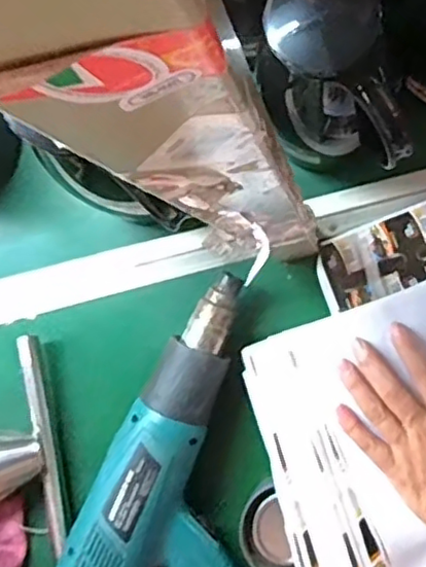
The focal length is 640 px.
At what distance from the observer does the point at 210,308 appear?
22.70 inches

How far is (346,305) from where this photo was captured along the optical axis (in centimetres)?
59.9

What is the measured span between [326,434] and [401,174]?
0.250 m

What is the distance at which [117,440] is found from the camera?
582mm

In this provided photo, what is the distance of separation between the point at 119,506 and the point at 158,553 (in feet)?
0.180

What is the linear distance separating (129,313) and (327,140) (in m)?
0.260

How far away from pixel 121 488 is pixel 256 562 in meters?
0.130

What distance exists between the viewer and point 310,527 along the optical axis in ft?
1.857

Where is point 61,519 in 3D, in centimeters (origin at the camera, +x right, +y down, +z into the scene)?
(-12.4, 19.4, 63.5)

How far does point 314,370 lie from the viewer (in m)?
0.551

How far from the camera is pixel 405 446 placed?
532 millimetres

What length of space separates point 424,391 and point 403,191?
0.188 meters

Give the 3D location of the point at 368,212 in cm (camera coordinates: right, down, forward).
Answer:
(15.1, -6.9, 60.3)

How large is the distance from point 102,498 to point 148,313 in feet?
0.538

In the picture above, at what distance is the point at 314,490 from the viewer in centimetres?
55.9

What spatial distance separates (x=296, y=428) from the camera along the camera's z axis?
0.561m

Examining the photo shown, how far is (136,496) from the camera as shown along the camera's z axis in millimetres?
564

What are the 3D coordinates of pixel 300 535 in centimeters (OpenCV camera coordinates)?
(7.7, 19.9, 56.9)
